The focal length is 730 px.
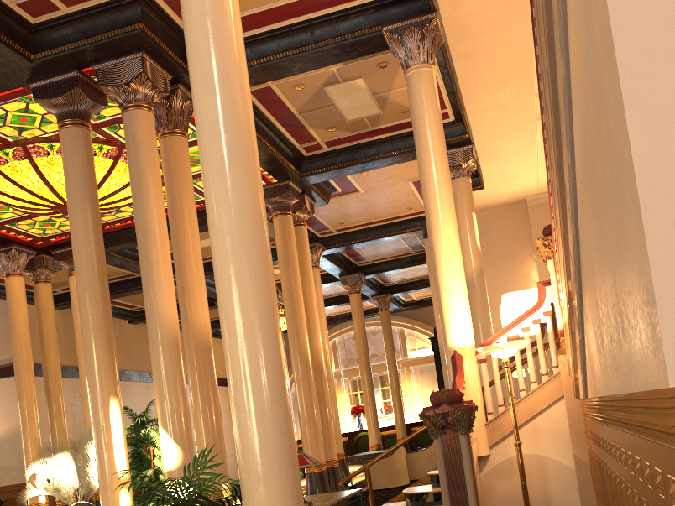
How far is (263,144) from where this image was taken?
38.3 feet

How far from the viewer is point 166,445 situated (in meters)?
7.87

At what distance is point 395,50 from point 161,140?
10.0ft

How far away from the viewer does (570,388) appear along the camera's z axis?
7.57 metres

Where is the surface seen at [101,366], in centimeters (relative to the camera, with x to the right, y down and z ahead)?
(-265, 128, 830)

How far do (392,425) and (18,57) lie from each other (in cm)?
2037

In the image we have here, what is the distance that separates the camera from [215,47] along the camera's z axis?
4.59 m

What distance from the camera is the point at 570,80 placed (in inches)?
165

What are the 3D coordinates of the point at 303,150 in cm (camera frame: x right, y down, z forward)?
(-59, -169, 1289)

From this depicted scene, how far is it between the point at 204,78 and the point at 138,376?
20.4 meters

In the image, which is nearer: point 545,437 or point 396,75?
point 545,437

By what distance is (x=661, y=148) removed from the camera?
2.45m

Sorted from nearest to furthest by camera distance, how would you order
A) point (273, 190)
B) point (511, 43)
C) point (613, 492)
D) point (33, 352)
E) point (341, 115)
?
point (613, 492), point (511, 43), point (341, 115), point (273, 190), point (33, 352)

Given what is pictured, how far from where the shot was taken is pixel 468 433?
20.8 feet

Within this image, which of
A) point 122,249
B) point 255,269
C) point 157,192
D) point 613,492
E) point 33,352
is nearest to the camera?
point 255,269

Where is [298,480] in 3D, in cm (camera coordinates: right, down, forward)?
(-21, 131, 408)

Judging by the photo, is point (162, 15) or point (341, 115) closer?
point (162, 15)

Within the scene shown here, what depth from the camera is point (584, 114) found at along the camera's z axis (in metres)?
3.72

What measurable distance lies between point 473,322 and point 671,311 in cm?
1010

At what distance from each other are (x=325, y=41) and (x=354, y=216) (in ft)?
26.1

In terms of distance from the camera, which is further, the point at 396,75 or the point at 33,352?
the point at 33,352

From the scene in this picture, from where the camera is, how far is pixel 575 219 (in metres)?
4.93

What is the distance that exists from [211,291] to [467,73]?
1174cm
